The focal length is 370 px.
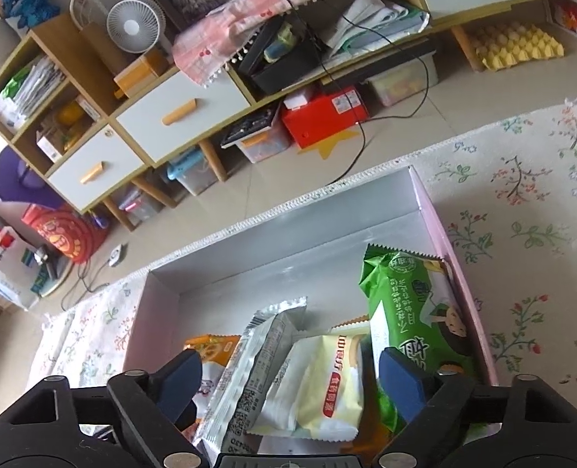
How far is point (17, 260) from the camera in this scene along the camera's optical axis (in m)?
1.408

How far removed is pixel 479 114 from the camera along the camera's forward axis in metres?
0.788

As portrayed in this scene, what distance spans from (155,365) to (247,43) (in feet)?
2.689

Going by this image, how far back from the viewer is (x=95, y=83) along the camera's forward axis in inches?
36.85

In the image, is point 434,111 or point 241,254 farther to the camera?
point 434,111

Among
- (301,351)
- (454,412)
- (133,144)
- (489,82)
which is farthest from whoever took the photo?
(133,144)

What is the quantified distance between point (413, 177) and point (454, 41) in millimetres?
955

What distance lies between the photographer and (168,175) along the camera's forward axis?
1159 mm

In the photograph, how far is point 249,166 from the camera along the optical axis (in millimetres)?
1159

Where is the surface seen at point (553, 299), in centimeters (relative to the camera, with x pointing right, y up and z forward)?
(16.0, -3.6, 17.8)

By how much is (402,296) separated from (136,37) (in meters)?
1.080

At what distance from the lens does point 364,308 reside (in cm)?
24.5

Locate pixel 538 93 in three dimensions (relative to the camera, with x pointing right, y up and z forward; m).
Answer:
(0.633, 0.375, 0.731)

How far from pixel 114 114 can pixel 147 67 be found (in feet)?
0.584

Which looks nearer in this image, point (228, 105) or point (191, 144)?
point (228, 105)

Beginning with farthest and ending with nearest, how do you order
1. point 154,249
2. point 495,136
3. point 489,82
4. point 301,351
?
point 154,249
point 489,82
point 495,136
point 301,351

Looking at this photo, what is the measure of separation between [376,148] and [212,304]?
707 mm

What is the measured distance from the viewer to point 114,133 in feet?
3.273

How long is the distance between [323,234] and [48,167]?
3.960ft

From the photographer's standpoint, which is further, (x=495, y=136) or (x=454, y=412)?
(x=495, y=136)

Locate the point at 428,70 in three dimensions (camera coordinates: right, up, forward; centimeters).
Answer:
(38.4, 46.3, 90.2)

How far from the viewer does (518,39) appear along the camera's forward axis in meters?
0.859

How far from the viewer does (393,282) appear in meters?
0.185
